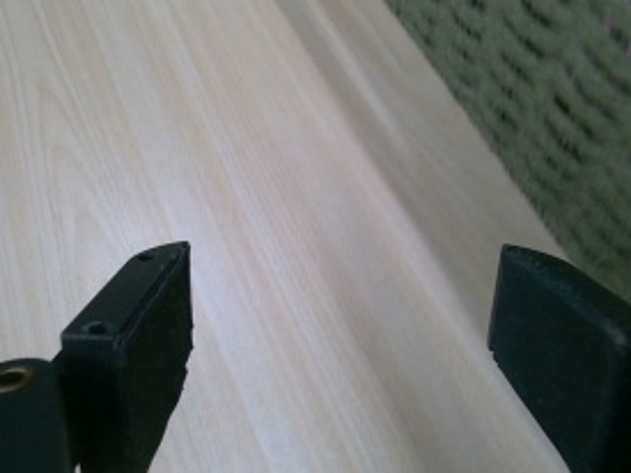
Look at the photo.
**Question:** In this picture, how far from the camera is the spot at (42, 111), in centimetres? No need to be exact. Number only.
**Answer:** 25

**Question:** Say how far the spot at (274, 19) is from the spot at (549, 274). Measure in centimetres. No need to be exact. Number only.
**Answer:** 20

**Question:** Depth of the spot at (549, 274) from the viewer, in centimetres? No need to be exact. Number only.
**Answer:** 9

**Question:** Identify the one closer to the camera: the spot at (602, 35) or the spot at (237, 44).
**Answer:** spot at (602, 35)

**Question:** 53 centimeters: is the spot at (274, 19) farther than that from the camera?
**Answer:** No

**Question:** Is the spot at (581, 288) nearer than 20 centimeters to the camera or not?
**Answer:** Yes

